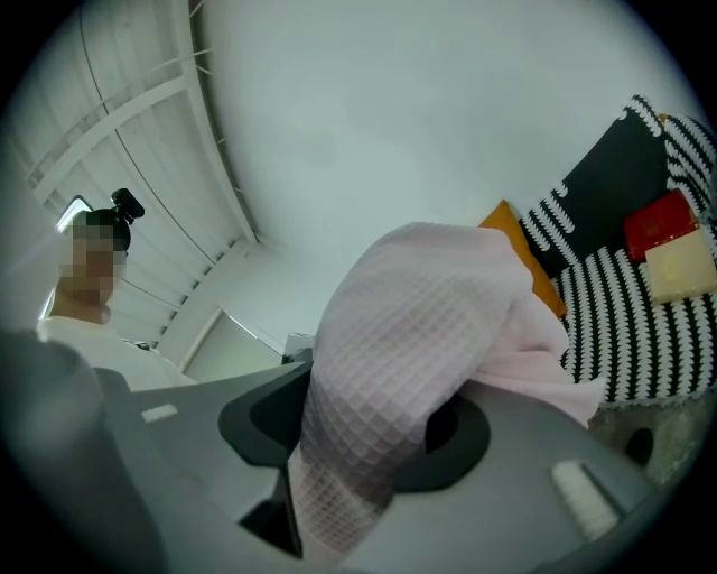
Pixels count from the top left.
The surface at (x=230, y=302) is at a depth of 2016 millimeters.
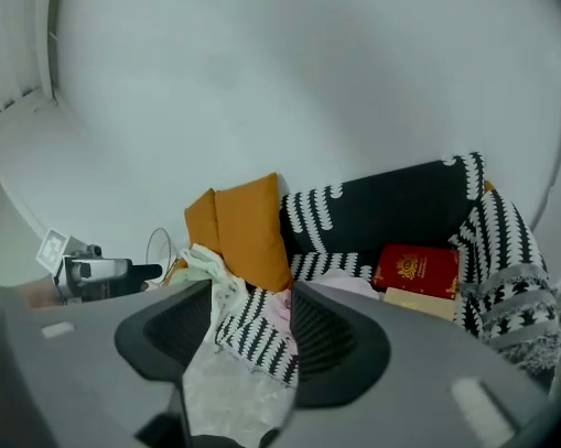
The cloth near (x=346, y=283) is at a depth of 597 millimeters.
